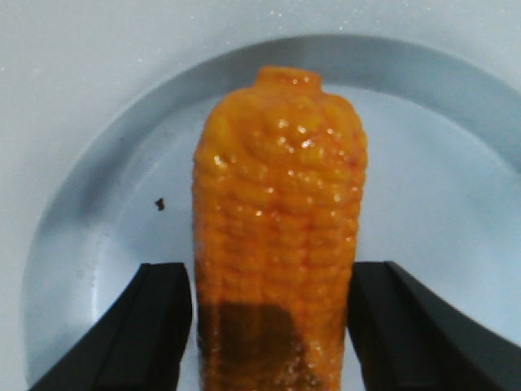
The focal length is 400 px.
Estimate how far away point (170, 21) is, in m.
0.128
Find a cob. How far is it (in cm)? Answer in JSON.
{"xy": [281, 155], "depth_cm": 8.8}
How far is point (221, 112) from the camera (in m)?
0.094
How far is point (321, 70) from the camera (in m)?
0.127
